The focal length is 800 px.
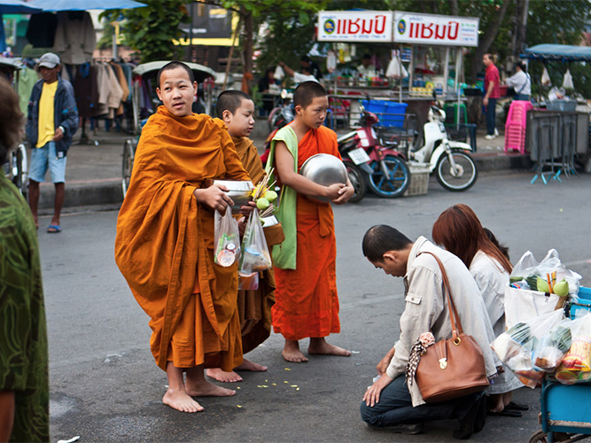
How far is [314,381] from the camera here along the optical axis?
429 cm

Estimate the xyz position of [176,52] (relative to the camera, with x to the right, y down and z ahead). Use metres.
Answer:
(-2.07, -2.94, 13.97)

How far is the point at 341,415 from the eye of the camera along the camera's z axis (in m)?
3.81

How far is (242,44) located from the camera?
20.2m

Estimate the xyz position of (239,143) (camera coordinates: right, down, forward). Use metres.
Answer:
(-0.31, -0.44, 4.51)

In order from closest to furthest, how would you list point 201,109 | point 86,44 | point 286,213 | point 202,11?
1. point 286,213
2. point 201,109
3. point 86,44
4. point 202,11

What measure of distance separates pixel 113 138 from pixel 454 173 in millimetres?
7176

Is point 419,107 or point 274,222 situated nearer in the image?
point 274,222

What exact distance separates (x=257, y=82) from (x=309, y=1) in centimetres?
606

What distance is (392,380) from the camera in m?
3.58

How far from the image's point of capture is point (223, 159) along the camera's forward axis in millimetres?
4012

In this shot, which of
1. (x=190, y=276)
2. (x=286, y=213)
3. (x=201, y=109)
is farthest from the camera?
(x=201, y=109)

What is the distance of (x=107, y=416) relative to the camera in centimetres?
374

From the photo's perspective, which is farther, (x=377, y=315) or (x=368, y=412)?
(x=377, y=315)

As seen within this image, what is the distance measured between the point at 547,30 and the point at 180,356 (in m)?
20.9

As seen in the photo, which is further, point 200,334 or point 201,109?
point 201,109

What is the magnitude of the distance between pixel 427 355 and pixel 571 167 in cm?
1073

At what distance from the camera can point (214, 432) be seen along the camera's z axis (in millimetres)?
3594

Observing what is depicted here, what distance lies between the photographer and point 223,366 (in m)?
3.97

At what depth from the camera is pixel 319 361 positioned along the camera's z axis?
4.64m

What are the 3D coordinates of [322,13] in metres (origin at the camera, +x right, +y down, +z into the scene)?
(0.49, -3.73, 14.44)

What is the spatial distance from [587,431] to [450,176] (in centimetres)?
867

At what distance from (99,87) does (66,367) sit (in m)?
10.4
